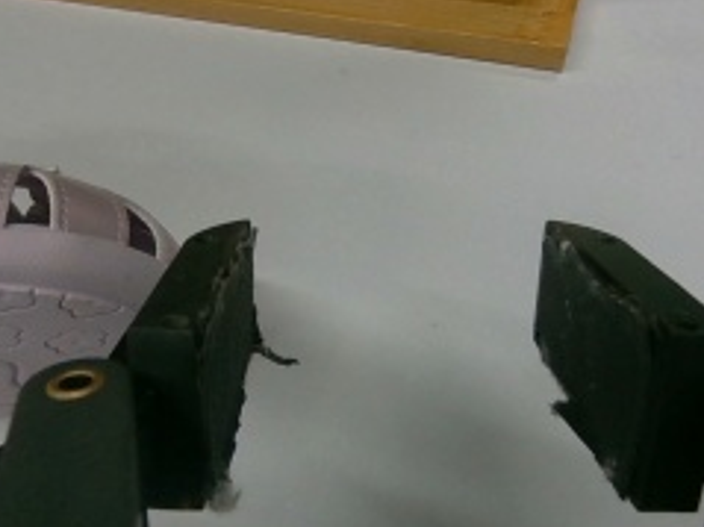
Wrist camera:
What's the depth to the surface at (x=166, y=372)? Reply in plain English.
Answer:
Around 7.0 cm.
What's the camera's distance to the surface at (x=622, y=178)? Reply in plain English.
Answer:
Around 18.3 cm.
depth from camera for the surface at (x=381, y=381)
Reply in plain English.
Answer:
Depth: 15.5 cm.
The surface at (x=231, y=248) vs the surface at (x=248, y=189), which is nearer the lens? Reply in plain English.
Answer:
It looks like the surface at (x=231, y=248) is nearer.
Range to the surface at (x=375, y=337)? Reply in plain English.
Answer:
It's roughly 16.1 cm from the lens.
